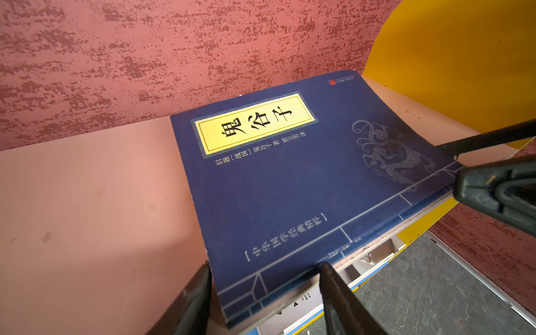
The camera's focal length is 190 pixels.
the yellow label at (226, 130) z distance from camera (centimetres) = 13.9
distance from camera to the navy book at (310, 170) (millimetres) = 127
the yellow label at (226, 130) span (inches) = 3.5
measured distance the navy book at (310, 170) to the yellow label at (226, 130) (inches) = 2.6
